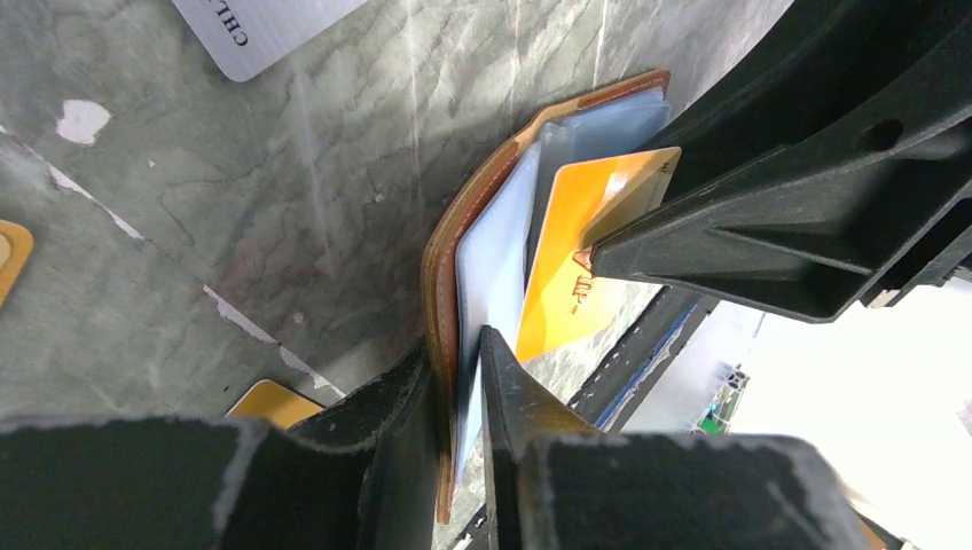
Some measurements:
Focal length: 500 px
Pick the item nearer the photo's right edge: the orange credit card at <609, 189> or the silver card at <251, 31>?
the orange credit card
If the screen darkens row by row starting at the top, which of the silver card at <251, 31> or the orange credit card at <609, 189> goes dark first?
the silver card
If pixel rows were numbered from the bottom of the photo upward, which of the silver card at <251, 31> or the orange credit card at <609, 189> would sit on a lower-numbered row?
the orange credit card
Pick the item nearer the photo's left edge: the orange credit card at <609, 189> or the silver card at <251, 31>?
the silver card
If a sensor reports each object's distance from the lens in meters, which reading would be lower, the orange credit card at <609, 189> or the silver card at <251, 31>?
the silver card
